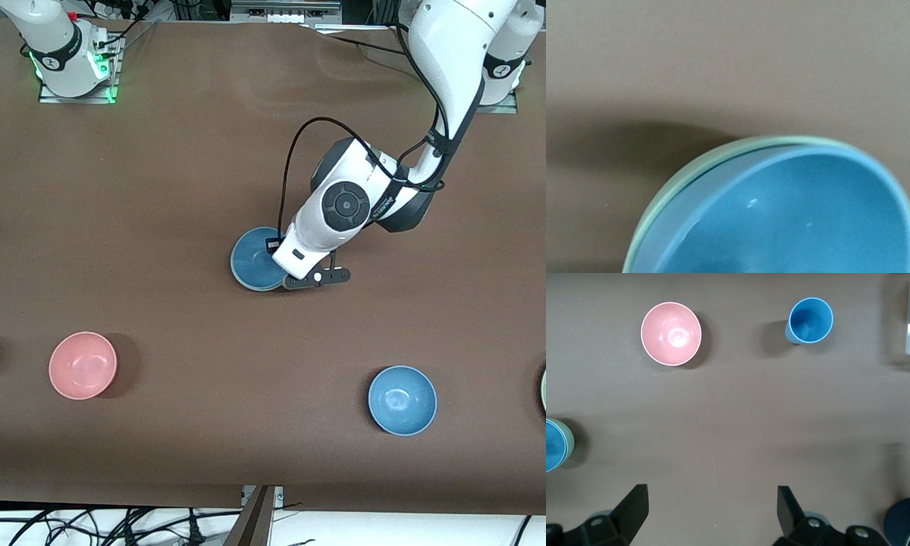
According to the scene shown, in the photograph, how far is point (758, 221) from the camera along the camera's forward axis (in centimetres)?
22.2

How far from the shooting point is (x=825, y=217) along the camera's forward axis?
0.711ft

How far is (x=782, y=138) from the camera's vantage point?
0.188m

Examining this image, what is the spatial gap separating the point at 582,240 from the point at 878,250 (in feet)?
0.478

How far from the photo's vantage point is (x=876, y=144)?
24.8cm

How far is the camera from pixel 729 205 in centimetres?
21.6

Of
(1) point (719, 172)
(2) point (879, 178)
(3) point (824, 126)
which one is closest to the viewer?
(1) point (719, 172)

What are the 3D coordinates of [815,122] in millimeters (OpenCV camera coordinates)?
(45, -7, 234)

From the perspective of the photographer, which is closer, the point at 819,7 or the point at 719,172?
the point at 719,172

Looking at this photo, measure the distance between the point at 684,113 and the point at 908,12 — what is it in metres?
0.125

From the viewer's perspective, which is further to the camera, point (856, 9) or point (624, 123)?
point (856, 9)

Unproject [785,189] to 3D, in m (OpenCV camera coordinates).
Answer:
(0.028, 0.027, 0.216)

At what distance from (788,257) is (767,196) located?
0.037 meters

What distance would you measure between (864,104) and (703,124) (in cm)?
8.8

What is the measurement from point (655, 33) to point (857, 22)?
0.102 meters

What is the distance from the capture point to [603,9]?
0.191m

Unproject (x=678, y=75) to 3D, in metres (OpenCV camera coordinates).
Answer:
(-0.024, -0.029, 0.208)

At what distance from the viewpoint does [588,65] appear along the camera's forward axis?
0.638ft

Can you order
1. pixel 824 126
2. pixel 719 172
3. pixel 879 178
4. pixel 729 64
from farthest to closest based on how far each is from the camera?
pixel 824 126, pixel 729 64, pixel 879 178, pixel 719 172

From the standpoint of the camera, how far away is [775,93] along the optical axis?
0.224 metres

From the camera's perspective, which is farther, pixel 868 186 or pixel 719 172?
pixel 868 186

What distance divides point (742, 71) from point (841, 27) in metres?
0.054

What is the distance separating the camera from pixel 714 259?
0.219 meters
